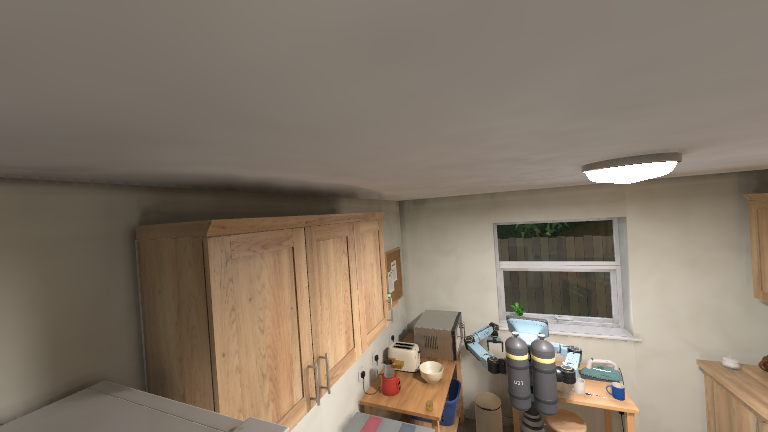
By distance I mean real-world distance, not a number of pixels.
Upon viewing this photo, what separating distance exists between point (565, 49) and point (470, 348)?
2519mm

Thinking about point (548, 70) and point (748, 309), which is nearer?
point (548, 70)

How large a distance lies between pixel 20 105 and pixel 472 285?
311.7 cm

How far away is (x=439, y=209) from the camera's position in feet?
10.16

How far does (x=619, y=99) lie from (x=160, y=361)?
1276 mm

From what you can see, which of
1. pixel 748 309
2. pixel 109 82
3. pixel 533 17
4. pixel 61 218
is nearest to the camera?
pixel 533 17

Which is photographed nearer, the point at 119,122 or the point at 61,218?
the point at 119,122

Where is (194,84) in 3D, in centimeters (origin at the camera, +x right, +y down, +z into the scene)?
(-19.5, -13.5, 29.0)

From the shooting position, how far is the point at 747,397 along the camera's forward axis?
182.9cm

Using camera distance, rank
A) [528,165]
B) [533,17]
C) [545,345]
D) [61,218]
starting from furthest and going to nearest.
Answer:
[545,345]
[528,165]
[61,218]
[533,17]

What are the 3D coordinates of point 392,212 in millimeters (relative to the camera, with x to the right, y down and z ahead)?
(92, -38, 3061)

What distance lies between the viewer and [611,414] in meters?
2.49

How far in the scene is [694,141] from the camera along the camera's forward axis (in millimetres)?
799

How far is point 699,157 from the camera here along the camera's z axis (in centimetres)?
116.8

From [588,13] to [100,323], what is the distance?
1219 millimetres

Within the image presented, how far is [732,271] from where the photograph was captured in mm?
2240

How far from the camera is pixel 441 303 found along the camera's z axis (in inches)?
122.88

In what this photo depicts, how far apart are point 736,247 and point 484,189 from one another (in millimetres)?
2020

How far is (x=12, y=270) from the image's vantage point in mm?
664

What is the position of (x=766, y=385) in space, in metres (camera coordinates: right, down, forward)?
(2.614, 1.158, 1.928)

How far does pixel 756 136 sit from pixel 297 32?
1246 millimetres

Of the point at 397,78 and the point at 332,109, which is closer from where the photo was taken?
the point at 397,78

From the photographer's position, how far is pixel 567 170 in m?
1.32
